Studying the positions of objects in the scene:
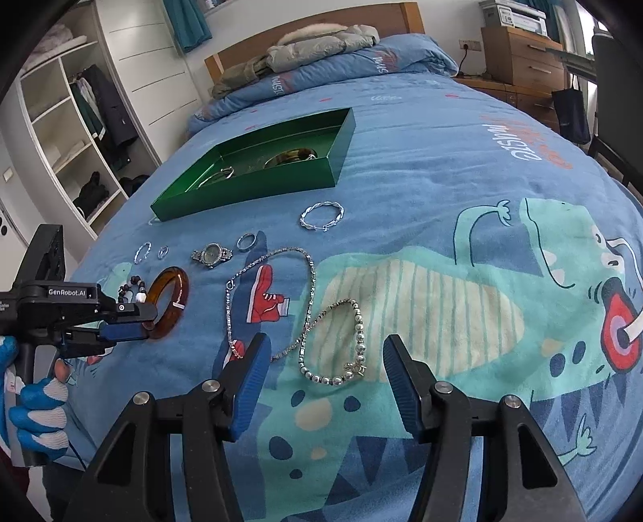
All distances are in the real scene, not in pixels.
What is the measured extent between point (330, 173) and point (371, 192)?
0.045 m

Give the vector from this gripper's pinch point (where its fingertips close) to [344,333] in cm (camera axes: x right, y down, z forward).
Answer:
(0.9, -0.2, 1.2)

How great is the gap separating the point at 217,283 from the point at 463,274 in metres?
0.190

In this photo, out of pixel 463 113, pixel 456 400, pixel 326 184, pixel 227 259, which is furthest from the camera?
pixel 463 113

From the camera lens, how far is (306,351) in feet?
0.469

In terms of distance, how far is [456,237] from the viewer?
0.506ft

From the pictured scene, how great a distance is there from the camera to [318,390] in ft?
0.410

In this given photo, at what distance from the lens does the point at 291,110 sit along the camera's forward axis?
63.6cm

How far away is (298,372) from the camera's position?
0.136 meters

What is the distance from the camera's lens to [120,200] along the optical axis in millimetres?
1060

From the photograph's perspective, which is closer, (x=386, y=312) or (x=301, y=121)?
(x=386, y=312)

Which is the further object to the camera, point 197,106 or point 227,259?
point 197,106

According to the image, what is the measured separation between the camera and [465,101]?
41.1cm

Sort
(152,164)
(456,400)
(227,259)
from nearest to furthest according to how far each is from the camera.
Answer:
(456,400), (227,259), (152,164)

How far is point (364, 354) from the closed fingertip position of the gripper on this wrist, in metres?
0.021

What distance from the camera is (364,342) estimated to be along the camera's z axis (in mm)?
135

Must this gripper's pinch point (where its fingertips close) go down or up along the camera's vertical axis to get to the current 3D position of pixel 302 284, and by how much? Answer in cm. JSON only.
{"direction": "up", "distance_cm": 2.9}

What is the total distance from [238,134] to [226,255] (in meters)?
0.565

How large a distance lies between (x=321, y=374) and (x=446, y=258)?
0.107 meters

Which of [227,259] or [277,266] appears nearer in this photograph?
[277,266]

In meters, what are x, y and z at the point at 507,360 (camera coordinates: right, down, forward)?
(0.100, 0.048, 0.105)

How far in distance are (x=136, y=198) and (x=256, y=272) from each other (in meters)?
0.703

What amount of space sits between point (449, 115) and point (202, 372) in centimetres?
50.9

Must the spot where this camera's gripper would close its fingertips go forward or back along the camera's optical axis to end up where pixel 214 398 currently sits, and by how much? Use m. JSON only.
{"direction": "back", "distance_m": 0.062}

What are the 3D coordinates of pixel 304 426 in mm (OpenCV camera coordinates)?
(-12, 80, 112)

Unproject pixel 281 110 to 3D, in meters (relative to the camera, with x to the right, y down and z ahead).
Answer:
(-0.154, -0.554, 0.696)

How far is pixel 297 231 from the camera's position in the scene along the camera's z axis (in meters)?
0.210
